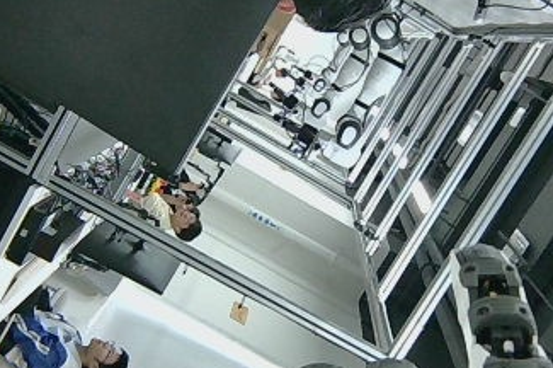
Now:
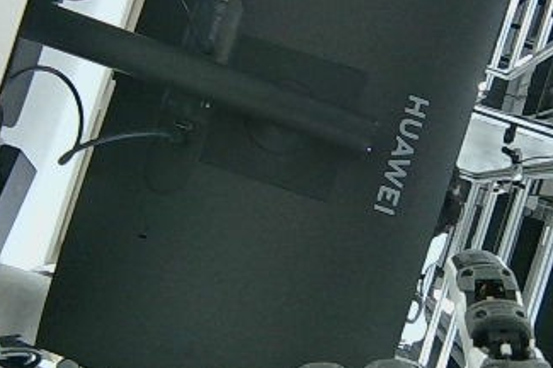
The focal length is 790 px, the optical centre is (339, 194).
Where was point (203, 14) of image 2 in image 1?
out of view
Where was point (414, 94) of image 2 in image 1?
out of view
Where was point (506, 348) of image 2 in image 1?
on the gripper
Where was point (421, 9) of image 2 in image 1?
out of view
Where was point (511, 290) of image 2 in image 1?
on the gripper
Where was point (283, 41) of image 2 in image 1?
out of view
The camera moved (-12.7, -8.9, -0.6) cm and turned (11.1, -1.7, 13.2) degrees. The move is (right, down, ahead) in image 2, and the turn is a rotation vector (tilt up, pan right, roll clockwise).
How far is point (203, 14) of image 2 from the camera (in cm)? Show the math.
In image 1: out of view, so can't triangulate
Depth by eye ≈ 71.7 cm
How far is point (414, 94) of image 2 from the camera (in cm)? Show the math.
In image 1: out of view, so can't triangulate
Depth by eye ≈ 69.9 cm
